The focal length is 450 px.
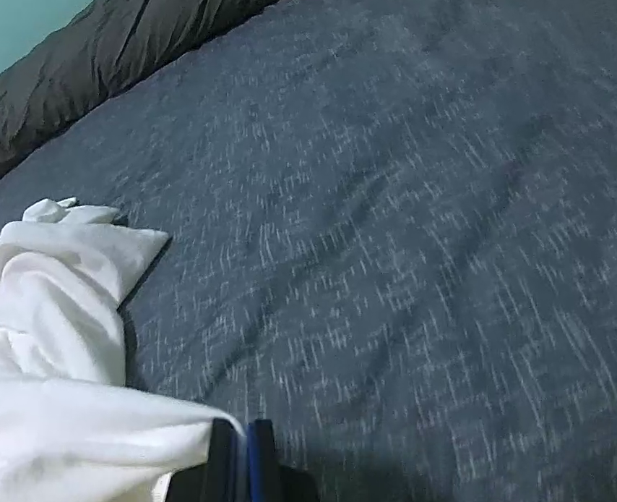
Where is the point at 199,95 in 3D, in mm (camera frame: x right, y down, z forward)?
(-131, -201, 530)

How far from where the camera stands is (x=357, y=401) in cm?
18.1

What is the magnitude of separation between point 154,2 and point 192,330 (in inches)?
25.76

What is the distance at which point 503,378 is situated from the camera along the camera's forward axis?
160 millimetres

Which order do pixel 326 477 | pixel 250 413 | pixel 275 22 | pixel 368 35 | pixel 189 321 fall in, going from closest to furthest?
pixel 326 477, pixel 250 413, pixel 189 321, pixel 368 35, pixel 275 22

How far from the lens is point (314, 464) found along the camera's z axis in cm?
16.9

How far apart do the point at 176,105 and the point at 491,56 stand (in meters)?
0.393

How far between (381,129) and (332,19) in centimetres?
29.6

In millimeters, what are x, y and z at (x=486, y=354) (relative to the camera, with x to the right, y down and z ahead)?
(75, 40, 170)

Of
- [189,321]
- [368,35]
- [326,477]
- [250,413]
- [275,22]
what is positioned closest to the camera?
[326,477]

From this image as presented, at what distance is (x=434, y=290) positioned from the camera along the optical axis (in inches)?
7.92

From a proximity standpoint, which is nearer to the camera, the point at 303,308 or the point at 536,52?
the point at 303,308

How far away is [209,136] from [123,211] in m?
0.112

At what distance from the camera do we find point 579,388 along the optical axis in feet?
0.469

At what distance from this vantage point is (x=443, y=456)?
0.493 feet

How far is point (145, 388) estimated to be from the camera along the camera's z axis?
232 millimetres

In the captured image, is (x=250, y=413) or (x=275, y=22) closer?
(x=250, y=413)

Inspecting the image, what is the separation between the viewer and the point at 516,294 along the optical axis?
0.596 ft

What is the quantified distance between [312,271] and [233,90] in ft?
1.069

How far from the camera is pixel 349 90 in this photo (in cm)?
36.2

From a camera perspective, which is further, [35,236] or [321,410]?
[35,236]

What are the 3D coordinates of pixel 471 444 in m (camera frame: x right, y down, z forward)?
(0.064, 0.069, 0.148)

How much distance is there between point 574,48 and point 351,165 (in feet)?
0.700
